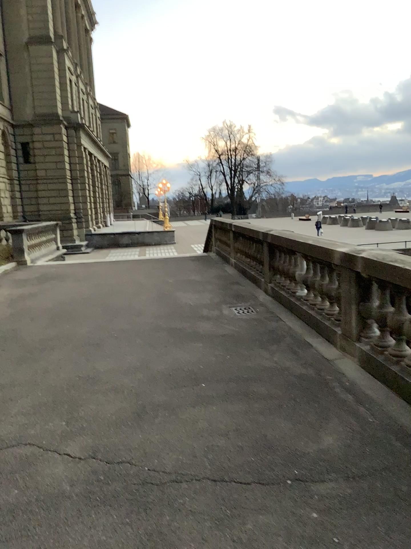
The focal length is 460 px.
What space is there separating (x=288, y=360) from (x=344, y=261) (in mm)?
1106

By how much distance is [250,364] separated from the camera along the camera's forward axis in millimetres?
4391

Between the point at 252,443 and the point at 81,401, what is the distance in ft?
4.75

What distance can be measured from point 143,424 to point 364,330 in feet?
7.64

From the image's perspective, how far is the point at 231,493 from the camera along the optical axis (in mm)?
2477

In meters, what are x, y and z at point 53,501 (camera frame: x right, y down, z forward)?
(-0.80, 1.23, 2.40)

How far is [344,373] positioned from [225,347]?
50.5 inches

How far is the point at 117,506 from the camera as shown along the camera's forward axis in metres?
2.37

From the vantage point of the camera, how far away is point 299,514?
91.2 inches

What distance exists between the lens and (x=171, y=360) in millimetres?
4500

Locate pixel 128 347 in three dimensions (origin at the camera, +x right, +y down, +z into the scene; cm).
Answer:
(-81, 84, 487)

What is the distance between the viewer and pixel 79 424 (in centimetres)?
323

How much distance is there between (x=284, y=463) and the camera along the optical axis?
9.08ft

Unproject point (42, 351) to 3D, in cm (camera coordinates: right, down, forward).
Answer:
(-170, 87, 478)

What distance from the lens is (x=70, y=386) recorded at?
3920 millimetres

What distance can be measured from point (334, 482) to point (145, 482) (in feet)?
3.50

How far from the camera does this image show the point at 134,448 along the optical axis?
9.57 feet
